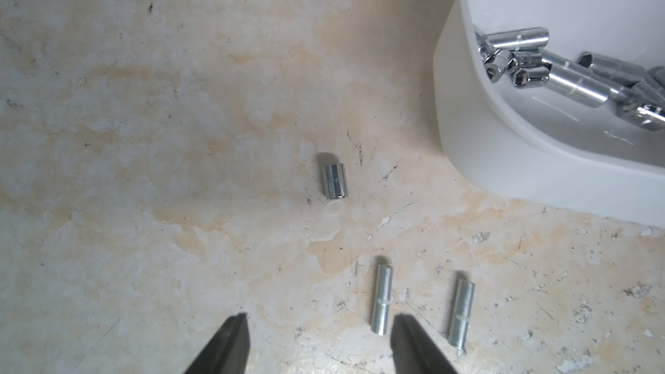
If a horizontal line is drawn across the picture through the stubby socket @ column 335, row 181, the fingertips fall below it.
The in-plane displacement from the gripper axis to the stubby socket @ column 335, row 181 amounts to 0.6 cm right and 2.0 cm down.
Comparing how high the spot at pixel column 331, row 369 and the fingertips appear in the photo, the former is lower.
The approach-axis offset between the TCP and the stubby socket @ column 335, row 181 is 12.9 cm.
